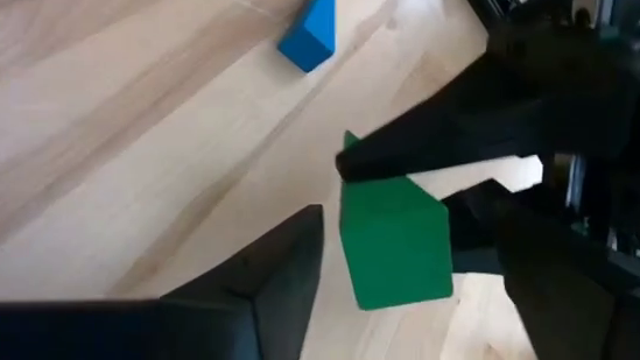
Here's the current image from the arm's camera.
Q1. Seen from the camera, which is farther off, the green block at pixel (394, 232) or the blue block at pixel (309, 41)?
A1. blue block

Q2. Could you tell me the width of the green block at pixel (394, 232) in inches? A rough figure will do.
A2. 1

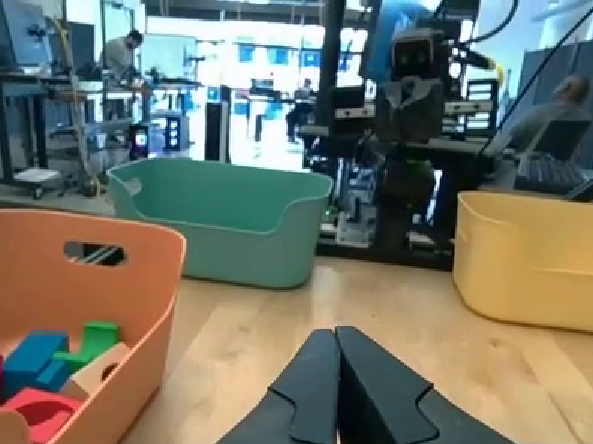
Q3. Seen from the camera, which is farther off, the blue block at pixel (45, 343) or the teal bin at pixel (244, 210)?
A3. teal bin

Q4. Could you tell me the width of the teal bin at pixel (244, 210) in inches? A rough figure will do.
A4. 10

